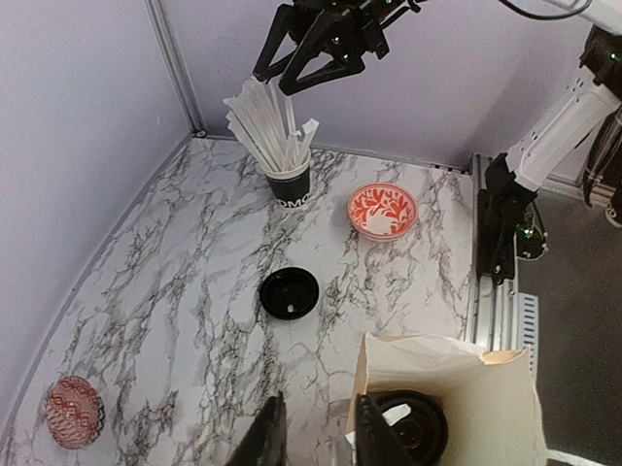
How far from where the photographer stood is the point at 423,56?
0.543 meters

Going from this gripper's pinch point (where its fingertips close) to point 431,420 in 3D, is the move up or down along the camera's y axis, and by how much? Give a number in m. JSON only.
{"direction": "down", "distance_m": 0.116}

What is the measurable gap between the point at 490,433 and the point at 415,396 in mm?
96

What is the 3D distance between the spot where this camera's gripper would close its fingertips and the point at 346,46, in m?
0.269

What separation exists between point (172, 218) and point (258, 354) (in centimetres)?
34.7

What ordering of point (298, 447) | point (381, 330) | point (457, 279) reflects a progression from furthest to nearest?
point (457, 279)
point (381, 330)
point (298, 447)

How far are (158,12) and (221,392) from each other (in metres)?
0.793

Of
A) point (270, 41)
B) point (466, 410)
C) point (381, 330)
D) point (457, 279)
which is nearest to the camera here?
point (466, 410)

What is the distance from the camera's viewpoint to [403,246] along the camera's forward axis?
21.25 inches

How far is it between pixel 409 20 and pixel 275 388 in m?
0.654

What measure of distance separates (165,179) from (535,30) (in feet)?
2.755

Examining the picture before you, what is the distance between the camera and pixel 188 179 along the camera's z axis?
70.2cm

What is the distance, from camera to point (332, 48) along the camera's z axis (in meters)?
0.249

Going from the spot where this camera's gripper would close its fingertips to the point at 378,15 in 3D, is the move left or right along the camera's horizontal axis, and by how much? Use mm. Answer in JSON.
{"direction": "right", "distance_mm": 57}

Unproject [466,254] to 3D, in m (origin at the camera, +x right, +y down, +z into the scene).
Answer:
(0.252, 0.026, 0.517)

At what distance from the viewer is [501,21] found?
16.98 inches

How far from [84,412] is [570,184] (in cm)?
106.0

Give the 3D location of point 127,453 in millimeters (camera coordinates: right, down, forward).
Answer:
(-283, 320, 362)

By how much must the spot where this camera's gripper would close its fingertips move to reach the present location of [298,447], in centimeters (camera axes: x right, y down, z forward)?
(-2.5, 21.7, 27.6)

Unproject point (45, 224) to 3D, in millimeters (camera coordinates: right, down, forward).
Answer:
(-517, -28, 476)

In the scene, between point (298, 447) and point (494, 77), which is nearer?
point (298, 447)

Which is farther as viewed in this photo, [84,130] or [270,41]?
[84,130]

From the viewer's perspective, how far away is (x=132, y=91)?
61.0 cm

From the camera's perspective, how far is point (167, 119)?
0.747 m

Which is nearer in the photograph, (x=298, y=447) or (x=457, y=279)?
(x=298, y=447)

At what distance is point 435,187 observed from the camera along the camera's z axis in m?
0.614

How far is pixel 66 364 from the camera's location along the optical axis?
45.0 cm
